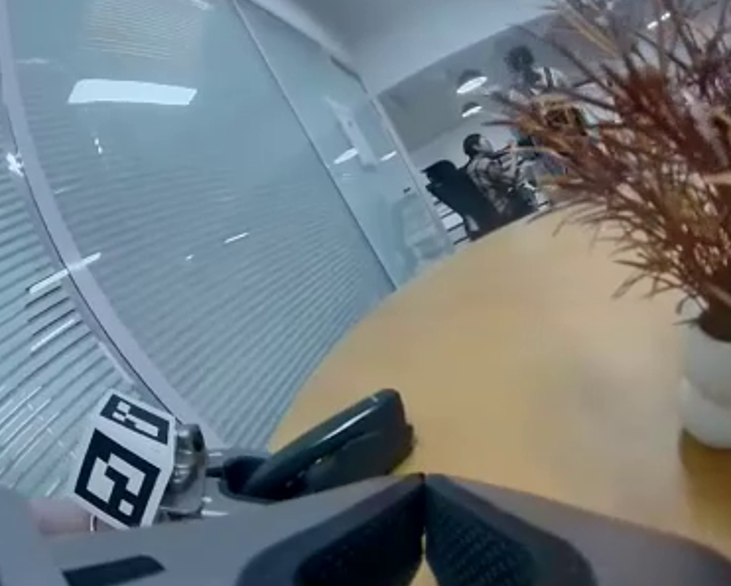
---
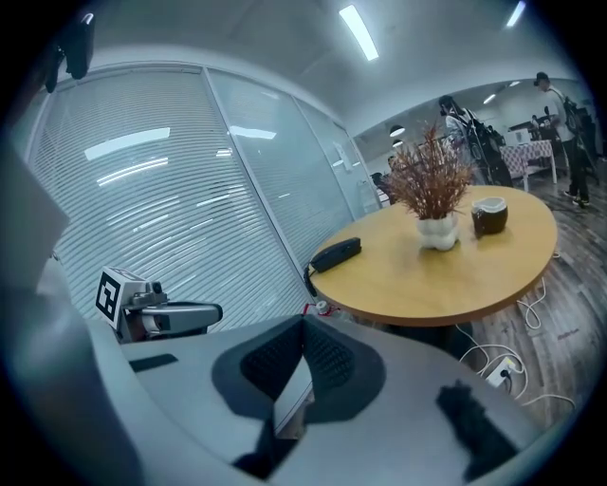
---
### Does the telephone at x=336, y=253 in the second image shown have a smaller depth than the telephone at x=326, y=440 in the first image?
no

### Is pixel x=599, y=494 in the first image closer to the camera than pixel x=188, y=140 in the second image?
yes

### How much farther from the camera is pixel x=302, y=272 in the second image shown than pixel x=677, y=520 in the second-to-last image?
0.768 meters

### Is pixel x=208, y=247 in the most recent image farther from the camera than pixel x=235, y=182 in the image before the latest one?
no

